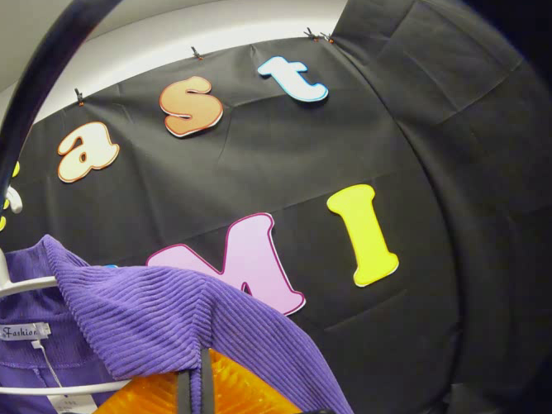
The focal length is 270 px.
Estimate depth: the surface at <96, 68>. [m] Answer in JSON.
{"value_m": 1.102}

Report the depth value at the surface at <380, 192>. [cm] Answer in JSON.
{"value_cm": 72.6}

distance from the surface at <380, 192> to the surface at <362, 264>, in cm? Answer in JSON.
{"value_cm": 23.7}

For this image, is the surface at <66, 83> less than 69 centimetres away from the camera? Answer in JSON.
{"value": false}

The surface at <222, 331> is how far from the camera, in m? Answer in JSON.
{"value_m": 0.130}

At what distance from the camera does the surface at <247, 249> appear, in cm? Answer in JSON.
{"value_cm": 60.5}

